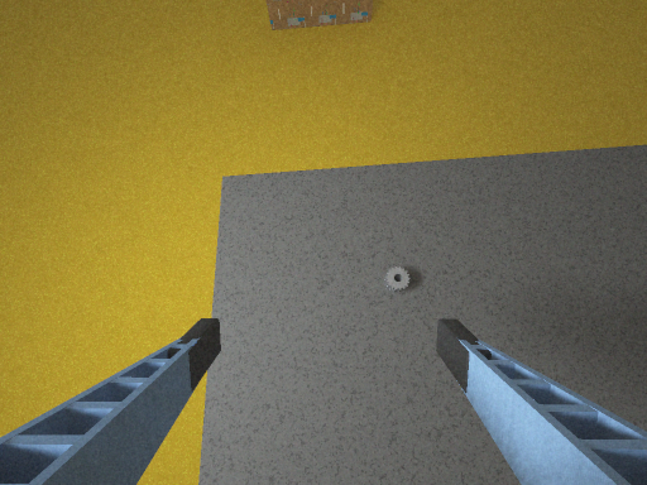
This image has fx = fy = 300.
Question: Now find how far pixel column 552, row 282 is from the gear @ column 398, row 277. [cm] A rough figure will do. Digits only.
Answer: 17

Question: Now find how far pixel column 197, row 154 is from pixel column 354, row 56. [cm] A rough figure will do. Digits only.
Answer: 90

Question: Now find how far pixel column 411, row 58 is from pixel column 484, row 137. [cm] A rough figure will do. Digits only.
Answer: 54

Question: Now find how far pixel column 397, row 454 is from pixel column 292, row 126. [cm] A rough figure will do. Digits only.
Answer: 129

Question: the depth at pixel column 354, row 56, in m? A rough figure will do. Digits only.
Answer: 1.49

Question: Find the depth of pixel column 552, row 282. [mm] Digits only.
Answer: 334

